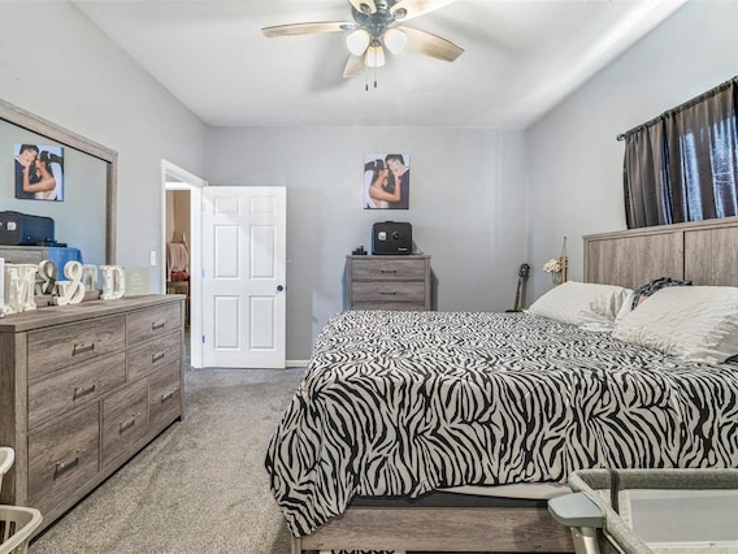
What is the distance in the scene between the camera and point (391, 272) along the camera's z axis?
392cm

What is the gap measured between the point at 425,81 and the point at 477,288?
2219mm

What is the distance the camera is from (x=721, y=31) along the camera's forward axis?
6.80ft

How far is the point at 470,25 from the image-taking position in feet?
8.08

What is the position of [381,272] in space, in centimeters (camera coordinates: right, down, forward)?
(12, -4, 392)

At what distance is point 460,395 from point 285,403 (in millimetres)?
2201

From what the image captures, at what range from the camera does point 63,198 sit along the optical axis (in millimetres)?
2180

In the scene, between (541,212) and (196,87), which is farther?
(541,212)

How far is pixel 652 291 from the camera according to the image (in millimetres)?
2113

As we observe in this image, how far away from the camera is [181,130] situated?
364 cm

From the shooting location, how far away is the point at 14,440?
1389 mm

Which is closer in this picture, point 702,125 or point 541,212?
point 702,125

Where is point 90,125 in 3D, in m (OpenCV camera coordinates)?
(-1.71, -0.93, 2.40)

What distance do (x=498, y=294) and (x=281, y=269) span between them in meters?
2.38

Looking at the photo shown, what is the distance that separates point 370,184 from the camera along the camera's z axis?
4.33m

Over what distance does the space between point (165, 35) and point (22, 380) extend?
226 centimetres

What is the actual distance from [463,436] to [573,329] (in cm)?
130

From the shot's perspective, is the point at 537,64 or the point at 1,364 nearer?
the point at 1,364

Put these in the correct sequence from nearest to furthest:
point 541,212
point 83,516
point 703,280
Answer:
point 83,516, point 703,280, point 541,212

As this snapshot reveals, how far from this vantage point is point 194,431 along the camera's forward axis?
260 cm

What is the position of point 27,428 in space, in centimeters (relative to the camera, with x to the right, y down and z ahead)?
(-126, 56, 144)

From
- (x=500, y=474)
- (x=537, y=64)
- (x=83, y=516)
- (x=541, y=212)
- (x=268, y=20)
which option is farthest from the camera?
(x=541, y=212)

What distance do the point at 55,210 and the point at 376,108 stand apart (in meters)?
2.73
